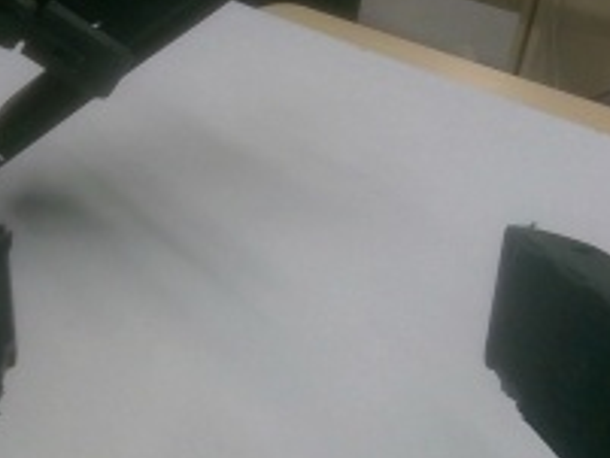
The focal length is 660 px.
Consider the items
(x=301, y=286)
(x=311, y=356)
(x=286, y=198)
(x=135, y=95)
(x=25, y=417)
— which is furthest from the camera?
(x=135, y=95)

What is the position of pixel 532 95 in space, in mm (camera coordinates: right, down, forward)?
(175, -105, 553)

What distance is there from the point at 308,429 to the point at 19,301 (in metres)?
0.136

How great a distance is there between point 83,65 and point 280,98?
23.7 cm

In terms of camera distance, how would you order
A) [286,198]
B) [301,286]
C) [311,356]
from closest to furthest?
[311,356]
[301,286]
[286,198]

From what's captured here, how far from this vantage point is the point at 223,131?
419mm

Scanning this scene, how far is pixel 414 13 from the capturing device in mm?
2062

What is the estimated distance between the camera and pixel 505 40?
1894 millimetres

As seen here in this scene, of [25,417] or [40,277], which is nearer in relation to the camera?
[25,417]

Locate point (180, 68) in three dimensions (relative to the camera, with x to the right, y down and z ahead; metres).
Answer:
(-0.097, -0.125, 0.501)

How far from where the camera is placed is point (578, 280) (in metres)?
0.091

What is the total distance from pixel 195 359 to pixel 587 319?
7.53 inches

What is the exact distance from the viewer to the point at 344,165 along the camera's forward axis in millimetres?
397

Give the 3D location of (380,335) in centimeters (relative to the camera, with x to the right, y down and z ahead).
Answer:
(3.0, 4.4, 28.2)

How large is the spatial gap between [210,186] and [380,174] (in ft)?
0.323

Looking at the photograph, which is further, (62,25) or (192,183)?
(192,183)

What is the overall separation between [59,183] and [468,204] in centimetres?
22.4

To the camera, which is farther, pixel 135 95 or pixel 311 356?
pixel 135 95

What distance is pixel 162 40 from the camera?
0.270 meters

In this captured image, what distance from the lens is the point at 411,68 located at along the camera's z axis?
530mm

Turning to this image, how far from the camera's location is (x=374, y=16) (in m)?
2.170

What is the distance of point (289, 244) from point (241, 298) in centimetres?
4.8

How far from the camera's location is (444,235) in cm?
34.6
